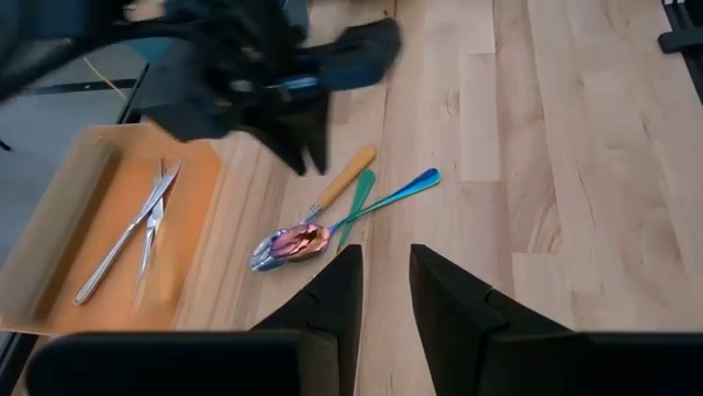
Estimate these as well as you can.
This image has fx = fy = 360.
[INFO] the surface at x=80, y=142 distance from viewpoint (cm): 46.8
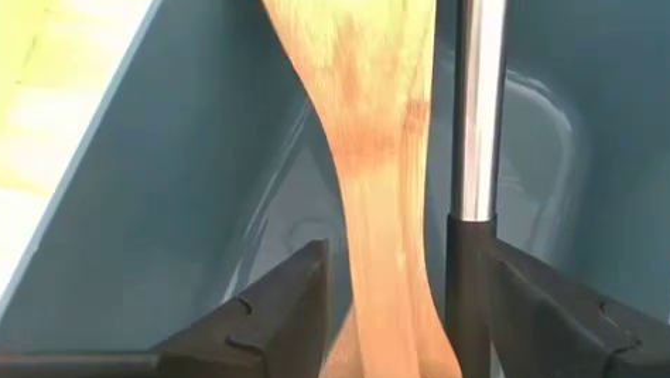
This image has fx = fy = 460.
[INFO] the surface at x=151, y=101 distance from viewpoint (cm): 13.1
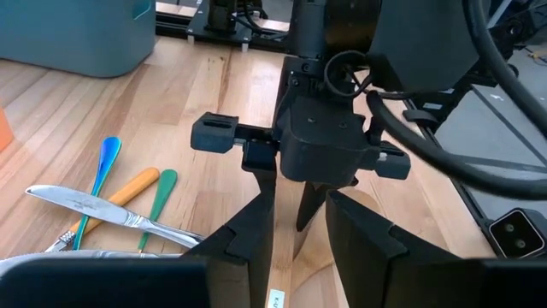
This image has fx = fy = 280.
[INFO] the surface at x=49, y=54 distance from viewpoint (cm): 38.3
